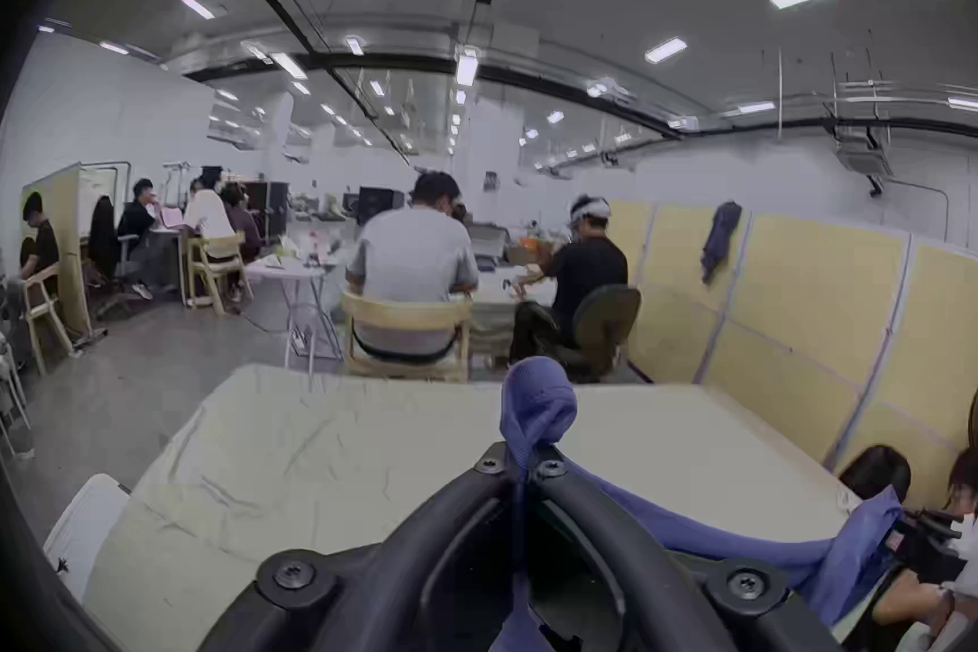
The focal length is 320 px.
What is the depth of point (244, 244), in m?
2.480
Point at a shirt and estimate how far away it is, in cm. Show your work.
Location: (589, 264)
Edge pixels: (551, 311), (614, 244)
Span in pixels = sqrt((614 - 551)^2 + (311 - 244)^2) = 92 px
True span ≈ 51.4 cm
Distance = focal length * true span / span in pixels = 320 * 51.4 / 92 = 178.8 cm
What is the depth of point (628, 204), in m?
2.867
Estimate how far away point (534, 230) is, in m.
6.962
